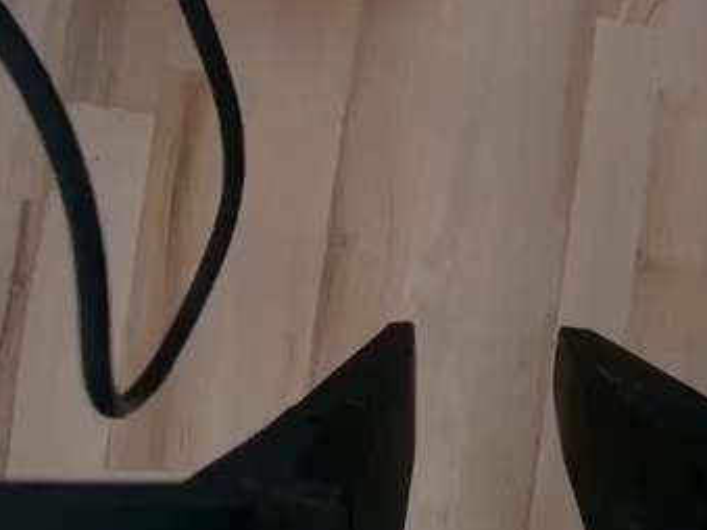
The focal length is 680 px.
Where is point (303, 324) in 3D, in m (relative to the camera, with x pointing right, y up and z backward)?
(-0.025, -0.031, -0.362)

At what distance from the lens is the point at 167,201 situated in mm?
350

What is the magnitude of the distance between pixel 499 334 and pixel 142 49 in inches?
9.46

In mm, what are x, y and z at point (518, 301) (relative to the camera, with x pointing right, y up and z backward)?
(95, -21, -380)

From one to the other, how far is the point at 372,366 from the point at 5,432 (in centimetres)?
31.1

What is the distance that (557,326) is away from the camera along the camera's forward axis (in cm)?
38.4

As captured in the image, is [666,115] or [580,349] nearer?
[580,349]

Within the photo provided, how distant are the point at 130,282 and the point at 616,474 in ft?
0.999

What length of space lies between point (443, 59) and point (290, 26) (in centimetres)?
8.4

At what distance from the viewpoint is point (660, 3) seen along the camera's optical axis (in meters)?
0.387

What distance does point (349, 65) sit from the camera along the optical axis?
361 mm

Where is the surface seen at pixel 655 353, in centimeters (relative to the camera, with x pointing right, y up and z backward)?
(18.5, -5.4, -39.5)

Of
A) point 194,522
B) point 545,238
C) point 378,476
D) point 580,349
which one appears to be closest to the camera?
point 194,522

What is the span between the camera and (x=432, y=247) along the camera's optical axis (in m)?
0.371

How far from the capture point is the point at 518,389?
382mm

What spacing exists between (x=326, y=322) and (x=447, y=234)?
81 mm

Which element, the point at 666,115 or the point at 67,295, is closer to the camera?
the point at 67,295

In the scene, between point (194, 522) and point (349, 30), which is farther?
point (349, 30)

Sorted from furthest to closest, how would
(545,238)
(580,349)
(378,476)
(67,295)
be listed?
(545,238) → (67,295) → (580,349) → (378,476)

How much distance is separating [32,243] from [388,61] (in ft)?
0.656

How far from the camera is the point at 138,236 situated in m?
0.348

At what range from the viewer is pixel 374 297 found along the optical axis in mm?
367

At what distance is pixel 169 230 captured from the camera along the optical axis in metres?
0.350
